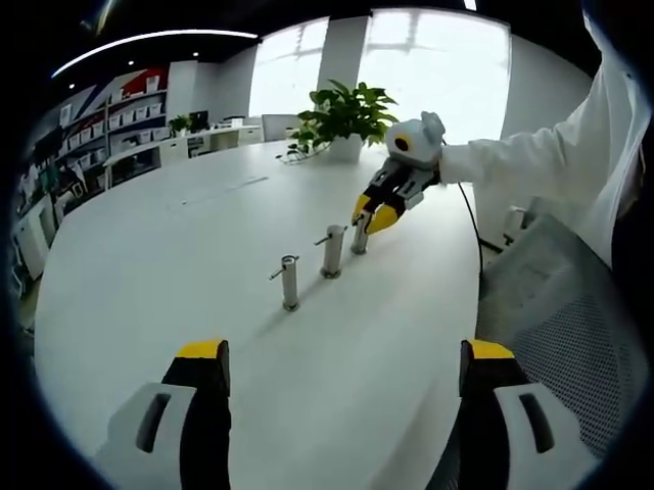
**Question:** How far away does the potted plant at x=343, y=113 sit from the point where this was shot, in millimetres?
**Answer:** Around 727 millimetres

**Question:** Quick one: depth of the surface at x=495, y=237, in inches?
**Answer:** Around 77.1 inches

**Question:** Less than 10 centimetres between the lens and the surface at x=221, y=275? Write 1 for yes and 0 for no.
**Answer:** 0

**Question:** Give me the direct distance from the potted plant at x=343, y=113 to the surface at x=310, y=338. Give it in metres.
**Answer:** Around 0.817 metres

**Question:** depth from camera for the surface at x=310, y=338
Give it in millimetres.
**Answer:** Around 196 millimetres

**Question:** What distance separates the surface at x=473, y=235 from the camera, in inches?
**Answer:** Around 17.5 inches

